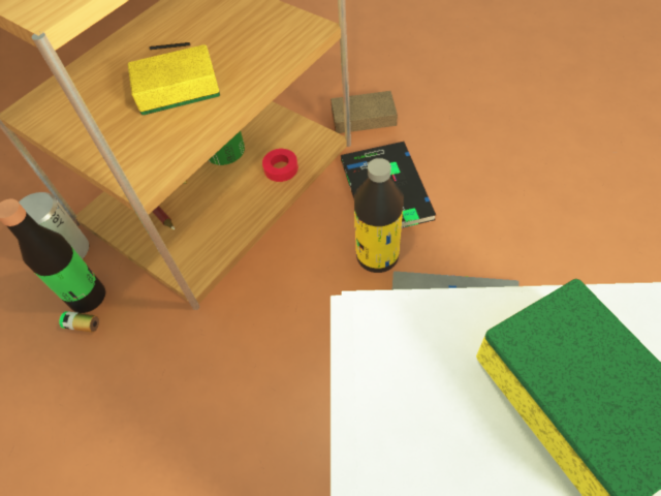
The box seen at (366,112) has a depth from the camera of 1022mm.
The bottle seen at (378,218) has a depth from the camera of 743mm.
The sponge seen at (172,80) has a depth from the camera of 709mm.
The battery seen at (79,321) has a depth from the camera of 820mm.
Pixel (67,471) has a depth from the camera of 726mm.
